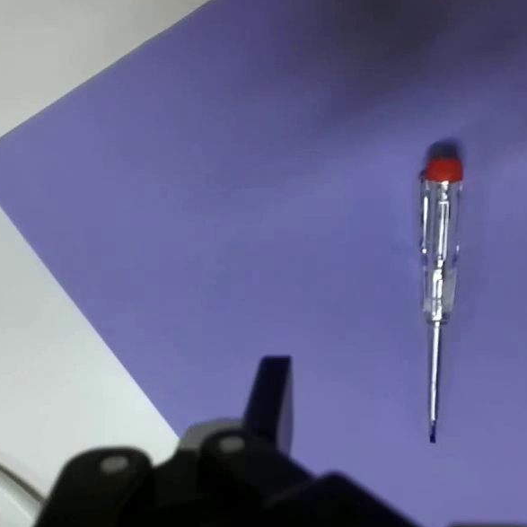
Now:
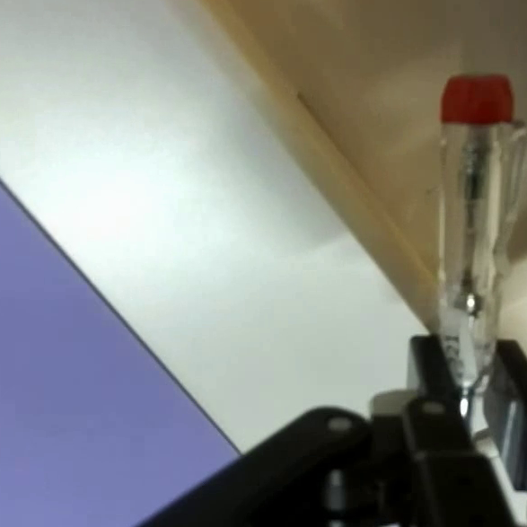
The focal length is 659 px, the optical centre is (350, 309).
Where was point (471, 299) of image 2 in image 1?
moved
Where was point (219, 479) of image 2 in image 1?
on the gripper
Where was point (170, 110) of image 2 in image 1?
out of view
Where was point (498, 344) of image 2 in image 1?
on the gripper
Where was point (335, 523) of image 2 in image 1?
on the gripper
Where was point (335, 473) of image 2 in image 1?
on the gripper
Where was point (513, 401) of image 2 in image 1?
on the gripper
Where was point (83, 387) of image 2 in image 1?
out of view
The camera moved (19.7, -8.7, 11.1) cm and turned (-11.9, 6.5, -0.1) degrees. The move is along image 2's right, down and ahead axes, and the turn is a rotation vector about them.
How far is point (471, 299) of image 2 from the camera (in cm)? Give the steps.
Match in image 1: it moved, so can't triangulate
Estimated depth ~ 15.6 cm
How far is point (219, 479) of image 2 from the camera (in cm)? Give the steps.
Match in image 1: it moves with the camera, so can't triangulate
Estimated depth ~ 10.4 cm
